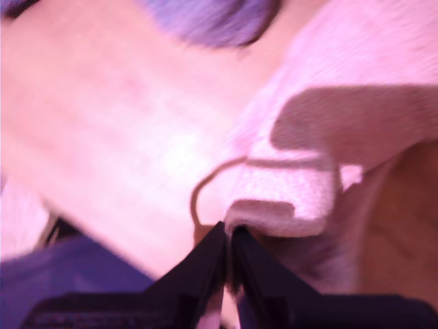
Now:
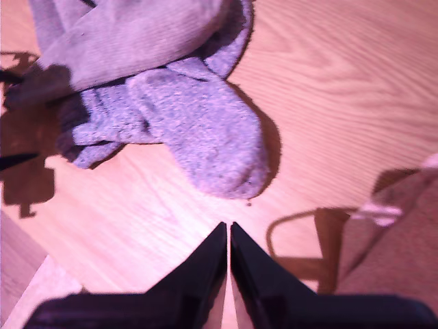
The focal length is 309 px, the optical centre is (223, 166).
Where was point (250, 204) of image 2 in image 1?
[241, 58]
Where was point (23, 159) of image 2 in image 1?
out of view
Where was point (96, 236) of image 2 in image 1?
[31, 120]
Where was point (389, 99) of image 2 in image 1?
out of view
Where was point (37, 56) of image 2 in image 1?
out of view
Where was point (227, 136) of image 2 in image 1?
out of view
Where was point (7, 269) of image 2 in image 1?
out of view
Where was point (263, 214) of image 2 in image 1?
[260, 70]
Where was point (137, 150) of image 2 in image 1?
out of view
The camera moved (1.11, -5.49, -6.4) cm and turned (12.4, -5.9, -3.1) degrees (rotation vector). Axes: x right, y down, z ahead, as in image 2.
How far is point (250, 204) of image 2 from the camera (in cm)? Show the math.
In image 1: (241, 58)
Lens distortion: small
With the camera's turn undone = (241, 58) rotated by (-12.4, 5.9, 3.1) degrees = (276, 130)
Shift in y = 130 - 204 = -74 px
Pixels from centre = 130 - 166 = -36 px
Depth = (focal length * move down - pixels from centre * move ahead) / shift = (309 * (-5.49) - (-36) * (-6.4)) / (-74) = (-1696.41 - 230.4) / (-74) = -1926.81 / (-74) = 26.0 cm
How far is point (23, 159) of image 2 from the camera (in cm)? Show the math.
In image 1: out of view, so can't triangulate
Depth ~ 29.2 cm
